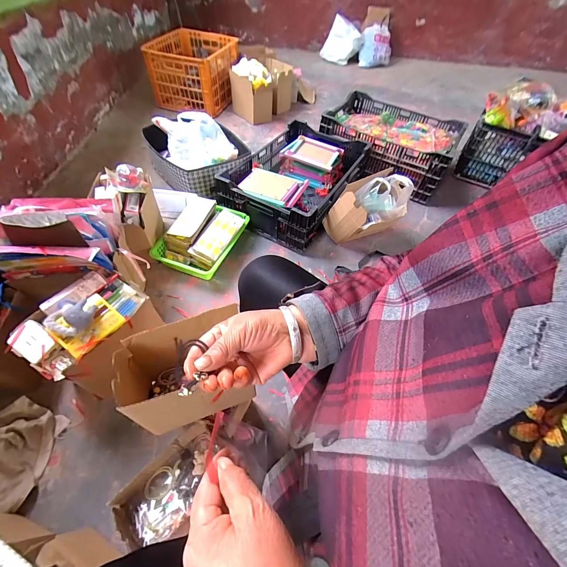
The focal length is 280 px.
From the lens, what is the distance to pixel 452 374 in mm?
168

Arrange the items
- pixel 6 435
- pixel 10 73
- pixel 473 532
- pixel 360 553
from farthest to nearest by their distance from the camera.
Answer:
pixel 10 73 > pixel 6 435 > pixel 360 553 > pixel 473 532

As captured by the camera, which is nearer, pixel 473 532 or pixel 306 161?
pixel 473 532

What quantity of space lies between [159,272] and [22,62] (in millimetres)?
1136

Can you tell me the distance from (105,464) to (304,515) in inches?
25.11

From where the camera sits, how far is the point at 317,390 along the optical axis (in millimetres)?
354

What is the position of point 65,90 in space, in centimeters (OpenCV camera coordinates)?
(-111.2, -98.5, 141.4)

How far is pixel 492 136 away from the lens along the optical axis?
1275 mm

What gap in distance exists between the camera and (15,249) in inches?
23.13

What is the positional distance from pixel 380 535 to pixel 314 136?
4.743 feet

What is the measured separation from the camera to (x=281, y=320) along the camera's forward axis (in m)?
0.295

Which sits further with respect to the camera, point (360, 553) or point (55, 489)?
point (55, 489)

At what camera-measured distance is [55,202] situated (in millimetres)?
701

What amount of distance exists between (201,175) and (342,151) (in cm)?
63.7

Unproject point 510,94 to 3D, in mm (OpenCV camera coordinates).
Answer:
(1038, -867, 1272)

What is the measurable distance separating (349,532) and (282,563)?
0.161 ft

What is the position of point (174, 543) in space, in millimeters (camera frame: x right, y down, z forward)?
(-132, 316, 337)

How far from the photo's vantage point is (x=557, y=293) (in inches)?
4.90

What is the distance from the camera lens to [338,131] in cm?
129.3

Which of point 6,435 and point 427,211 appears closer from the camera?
point 6,435

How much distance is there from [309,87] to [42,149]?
1654mm

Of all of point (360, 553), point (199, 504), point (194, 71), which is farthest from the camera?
point (194, 71)

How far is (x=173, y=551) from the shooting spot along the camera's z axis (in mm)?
328
